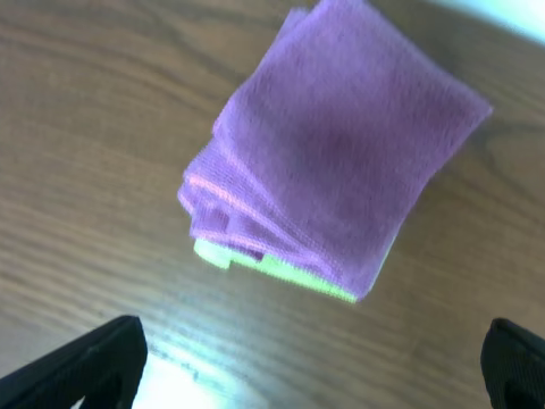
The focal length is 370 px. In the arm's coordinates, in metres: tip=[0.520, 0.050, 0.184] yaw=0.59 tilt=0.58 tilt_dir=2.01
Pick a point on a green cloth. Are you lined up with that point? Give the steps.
Green cloth: pixel (274, 267)
Spot straight below the gripper: (284, 279)
Offset right in the picture ≈ -0.007 m
Offset up in the picture ≈ 0.009 m
Picture right, in the arm's axes = (cos(yaw), sin(yaw)) = (cos(0.59), sin(0.59)) = (0.831, 0.556)
Picture up, in the arm's axes = (-sin(yaw), cos(yaw)) = (-0.556, 0.831)
Move = offset right × picture right + offset up × picture up = -0.007 × (0.831, 0.556) + 0.009 × (-0.556, 0.831) = (-0.011, 0.004) m
New position = tip + move = (0.520, 0.050) + (-0.011, 0.004) = (0.509, 0.054) m
Distance to move = √((-0.011)² + 0.004²) = 0.012 m
Lined up (within 0.02 m)? 0.012 < 0.02, so yes
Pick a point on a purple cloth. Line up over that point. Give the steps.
Purple cloth: pixel (349, 117)
Spot straight below the gripper: (284, 279)
Offset right in the picture ≈ 0.036 m
Offset up in the picture ≈ 0.102 m
Picture right, in the arm's axes = (cos(yaw), sin(yaw)) = (cos(0.59), sin(0.59)) = (0.831, 0.556)
Picture up, in the arm's axes = (-sin(yaw), cos(yaw)) = (-0.556, 0.831)
Move = offset right × picture right + offset up × picture up = 0.036 × (0.831, 0.556) + 0.102 × (-0.556, 0.831) = (-0.027, 0.105) m
New position = tip + move = (0.520, 0.050) + (-0.027, 0.105) = (0.493, 0.155) m
Distance to move = √((-0.027)² + 0.105²) = 0.108 m
Lined up already (within 0.02 m)? 0.108 ≥ 0.02, so no
